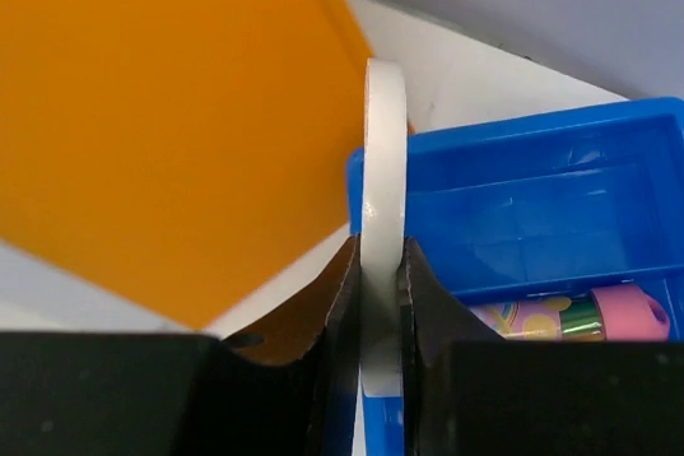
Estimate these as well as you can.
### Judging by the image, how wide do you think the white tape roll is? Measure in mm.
10 mm

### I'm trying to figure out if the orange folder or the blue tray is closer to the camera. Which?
the orange folder

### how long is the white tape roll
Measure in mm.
90 mm

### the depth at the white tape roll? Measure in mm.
124 mm

